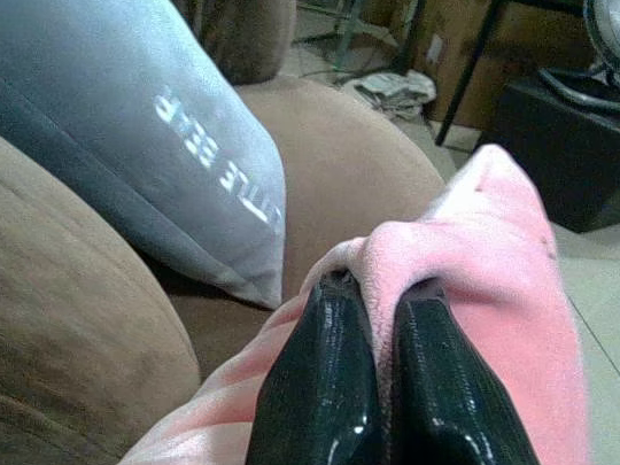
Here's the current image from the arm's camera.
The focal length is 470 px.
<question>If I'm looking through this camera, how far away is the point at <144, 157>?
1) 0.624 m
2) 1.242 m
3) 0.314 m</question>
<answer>3) 0.314 m</answer>
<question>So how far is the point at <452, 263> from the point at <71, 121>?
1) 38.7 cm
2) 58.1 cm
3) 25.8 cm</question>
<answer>3) 25.8 cm</answer>
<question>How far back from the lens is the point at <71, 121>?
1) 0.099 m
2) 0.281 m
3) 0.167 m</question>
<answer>2) 0.281 m</answer>
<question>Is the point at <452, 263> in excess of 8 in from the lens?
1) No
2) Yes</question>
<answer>1) No</answer>
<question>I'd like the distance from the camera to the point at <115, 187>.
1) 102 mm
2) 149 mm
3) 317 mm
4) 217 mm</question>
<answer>3) 317 mm</answer>
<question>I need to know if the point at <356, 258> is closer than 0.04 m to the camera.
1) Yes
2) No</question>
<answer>2) No</answer>
